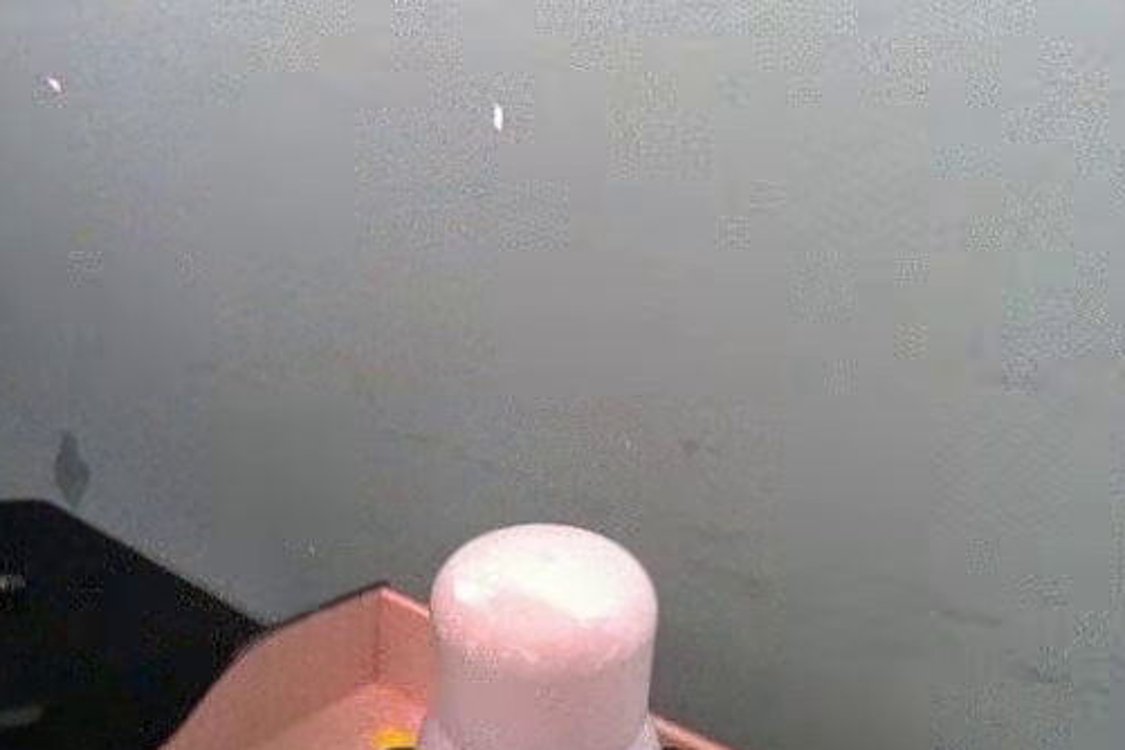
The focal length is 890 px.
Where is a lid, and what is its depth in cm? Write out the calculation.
Pixel: (540, 609)
Opposite edges: (438, 652), (652, 652)
Size in the image = 652 - 438 = 214 px
True size ≈ 3.0 cm
Depth = focal length × true size / size in the image = 890 × 3.0 / 214 = 12.5 cm
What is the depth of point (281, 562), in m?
0.649
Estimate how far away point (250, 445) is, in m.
0.634
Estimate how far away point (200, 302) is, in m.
0.628
